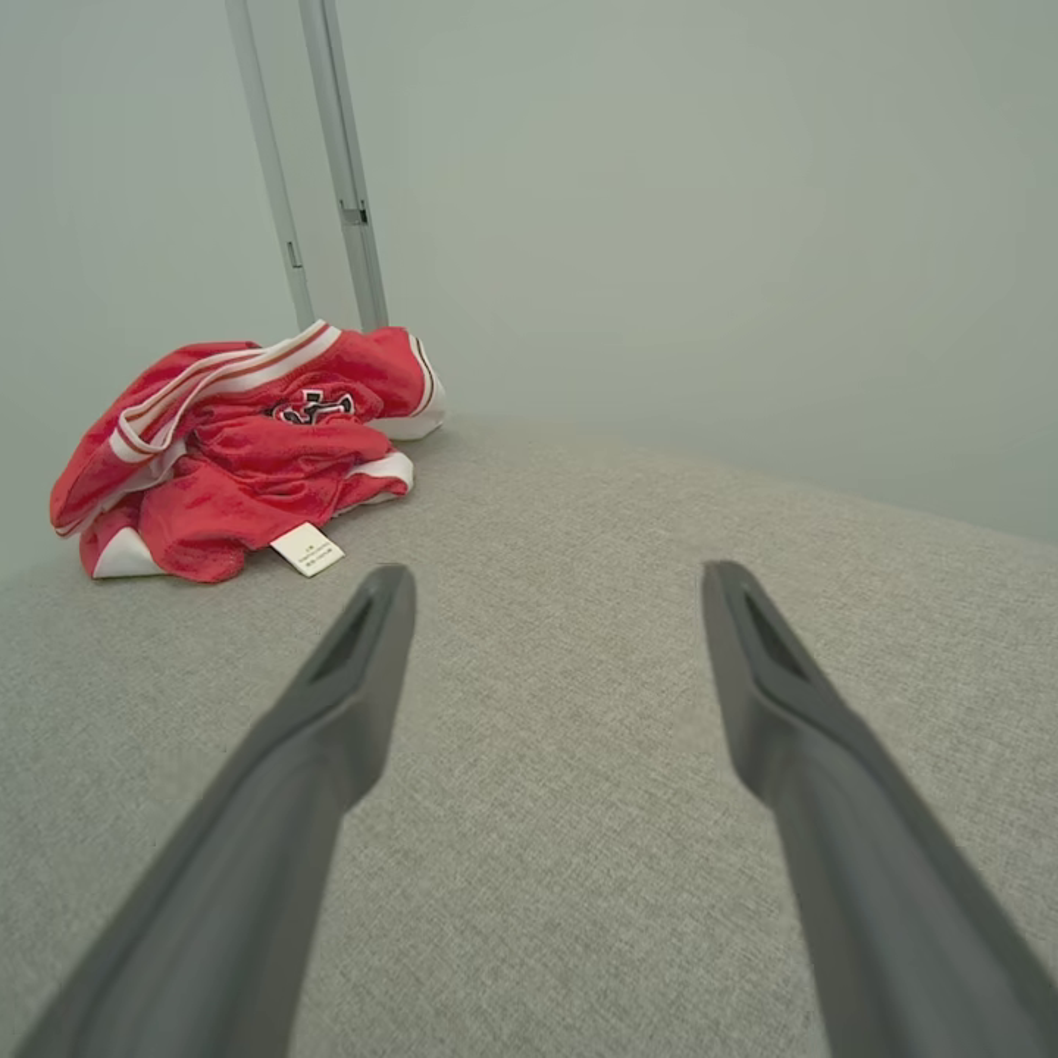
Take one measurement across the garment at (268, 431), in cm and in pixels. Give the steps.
Real span: about 25.8 cm
Endpoints: (59, 532), (425, 357)
Span in the image = sqrt((425 - 59)^2 + (532 - 357)^2) = 406 px
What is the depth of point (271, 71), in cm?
92.6
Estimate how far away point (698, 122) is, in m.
0.703
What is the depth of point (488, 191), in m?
0.912
